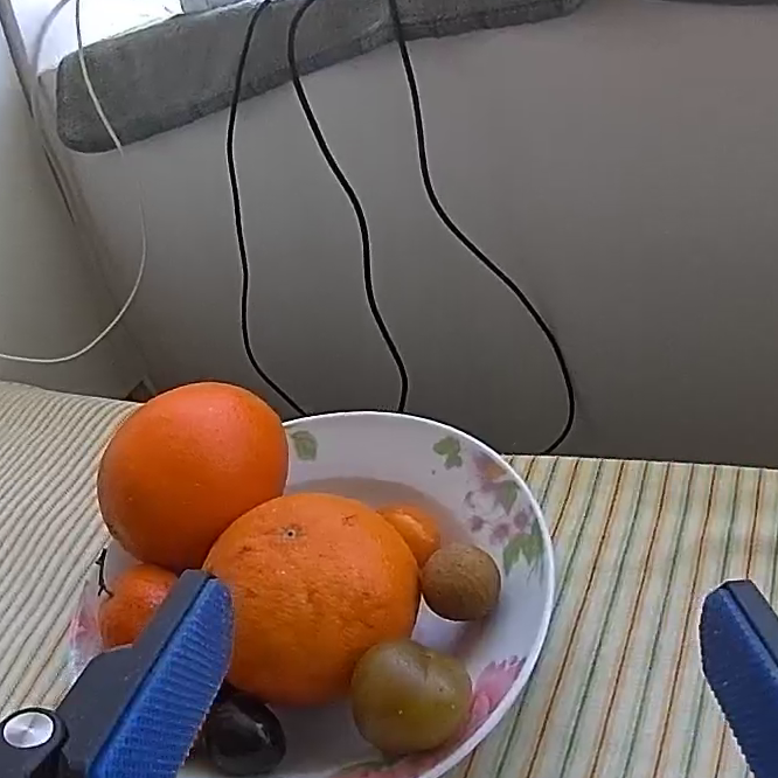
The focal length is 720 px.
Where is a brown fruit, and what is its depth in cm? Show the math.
Position in the image: (459, 583)
Edges: (421, 582), (500, 582)
Apparent size = 500 - 421 = 79 px
Real size ≈ 2.5 cm
Distance = focal length · real size / apparent size = 720 · 2.5 / 79 = 22.8 cm
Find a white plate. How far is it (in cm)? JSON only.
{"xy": [369, 456], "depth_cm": 29.4}
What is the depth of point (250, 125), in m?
0.420
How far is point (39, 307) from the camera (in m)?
0.537
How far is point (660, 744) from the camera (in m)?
0.200
